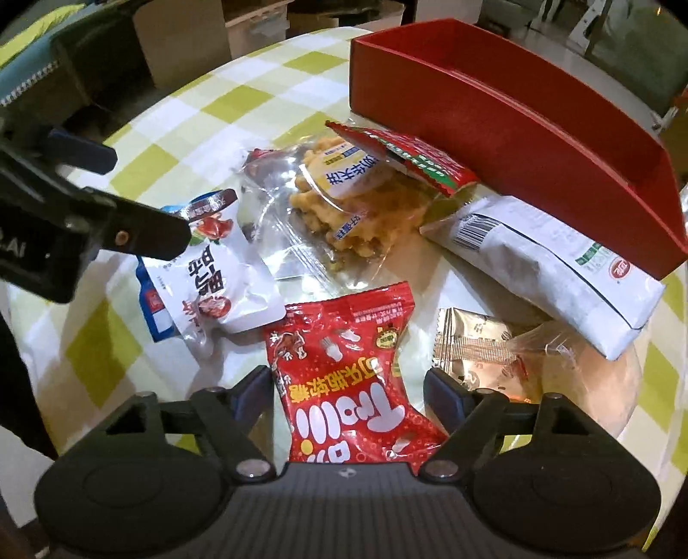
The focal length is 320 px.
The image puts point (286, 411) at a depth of 139 millimetres.
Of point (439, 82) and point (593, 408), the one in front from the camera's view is point (593, 408).
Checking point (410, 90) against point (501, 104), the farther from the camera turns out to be point (410, 90).
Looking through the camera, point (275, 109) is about 248 millimetres away.
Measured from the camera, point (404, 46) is 224 millimetres away.
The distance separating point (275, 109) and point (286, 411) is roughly 250 millimetres.
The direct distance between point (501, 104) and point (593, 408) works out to 178 millimetres.
